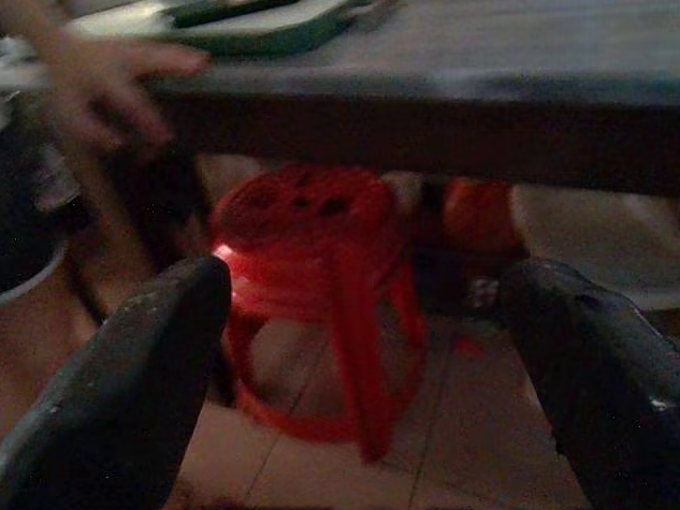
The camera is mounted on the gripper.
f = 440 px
[request] Please tell me whether point (x=485, y=66) or point (x=564, y=283) is farther from the camera.
[reply] Point (x=485, y=66).
[request] What's the z-distance of point (x=185, y=60) from the camera?
[reply] Approx. 0.345 metres.
[request] Is the separation between point (x=356, y=397) and the camera under 0.4 metres? Answer yes or no.
[reply] No.
[request] Guess how far point (x=444, y=398) is from the lens.
[reply] Approx. 0.866 metres.
[request] 0.09 metres: is point (x=626, y=467) farther than that from the camera? Answer yes or no.
[reply] No.
[request] Could you estimate how far point (x=183, y=270) is from the camera?
[reply] Approx. 0.083 metres.
